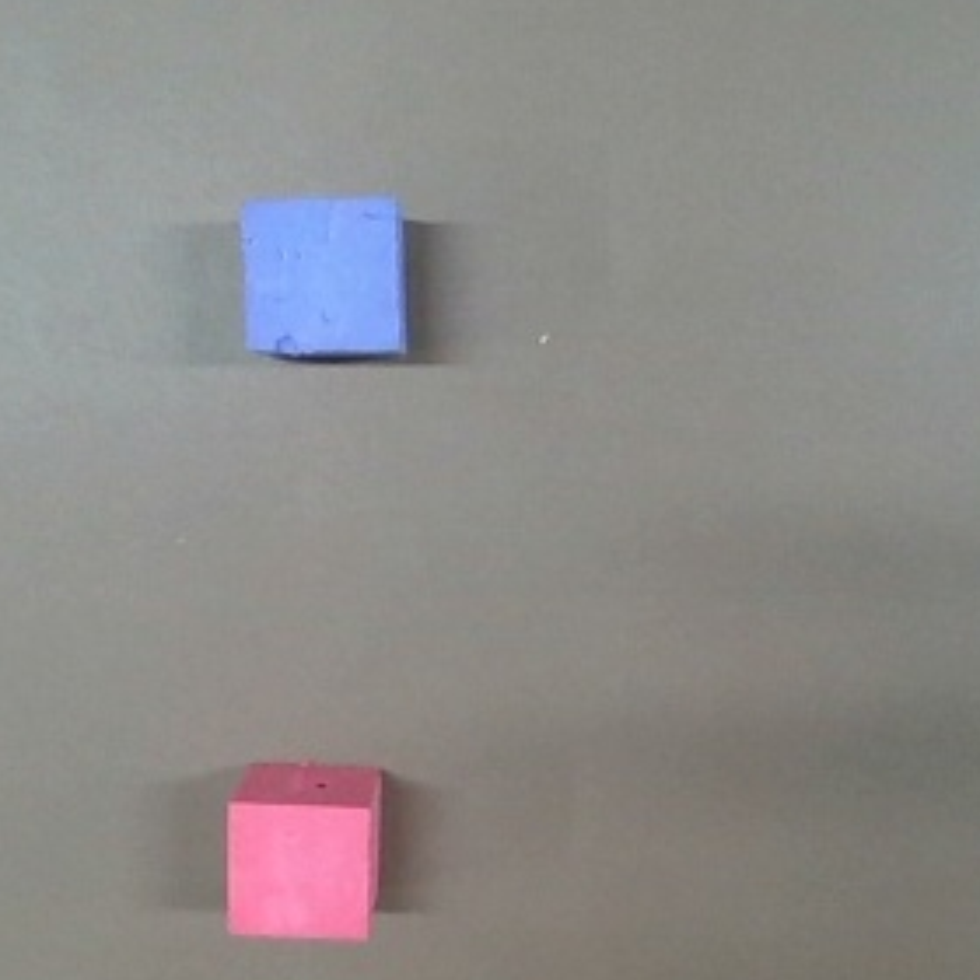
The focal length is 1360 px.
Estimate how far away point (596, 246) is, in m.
0.59
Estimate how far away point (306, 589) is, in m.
0.61
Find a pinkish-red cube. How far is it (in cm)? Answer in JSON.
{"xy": [302, 817], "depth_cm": 56.8}
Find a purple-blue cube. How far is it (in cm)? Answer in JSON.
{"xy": [323, 257], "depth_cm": 53.0}
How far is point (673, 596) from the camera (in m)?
0.61
